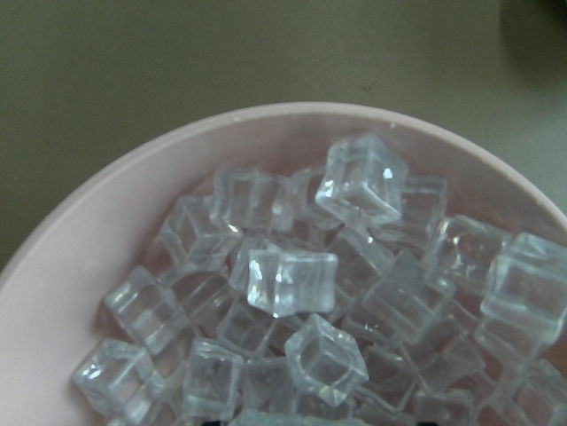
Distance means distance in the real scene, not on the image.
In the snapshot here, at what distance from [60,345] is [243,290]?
0.06 metres

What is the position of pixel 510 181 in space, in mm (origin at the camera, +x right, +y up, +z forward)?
(71, 10, 129)

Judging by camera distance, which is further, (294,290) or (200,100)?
(200,100)

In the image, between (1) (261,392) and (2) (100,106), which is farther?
(2) (100,106)

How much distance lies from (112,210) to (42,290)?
0.100 ft

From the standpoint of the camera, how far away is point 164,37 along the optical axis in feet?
0.74

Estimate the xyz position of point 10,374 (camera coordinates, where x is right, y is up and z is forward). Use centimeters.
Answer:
(-8.0, -4.8, 11.9)

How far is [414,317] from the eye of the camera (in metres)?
0.15

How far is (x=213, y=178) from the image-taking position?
144 millimetres

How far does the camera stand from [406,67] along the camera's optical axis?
0.772 feet

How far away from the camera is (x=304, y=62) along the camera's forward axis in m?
0.23

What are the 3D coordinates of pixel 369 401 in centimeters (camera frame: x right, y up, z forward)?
(3.2, -7.1, 15.4)

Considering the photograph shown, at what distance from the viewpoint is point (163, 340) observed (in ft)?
0.51

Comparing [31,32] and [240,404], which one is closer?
[240,404]

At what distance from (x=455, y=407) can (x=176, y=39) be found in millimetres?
220

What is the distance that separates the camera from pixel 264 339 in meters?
0.16

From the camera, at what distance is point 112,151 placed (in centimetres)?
21.4

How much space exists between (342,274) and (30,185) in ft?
0.54

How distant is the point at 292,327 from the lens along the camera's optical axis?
6.19 inches

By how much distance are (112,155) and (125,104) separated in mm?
29

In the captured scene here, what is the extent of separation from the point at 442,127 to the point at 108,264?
187 millimetres
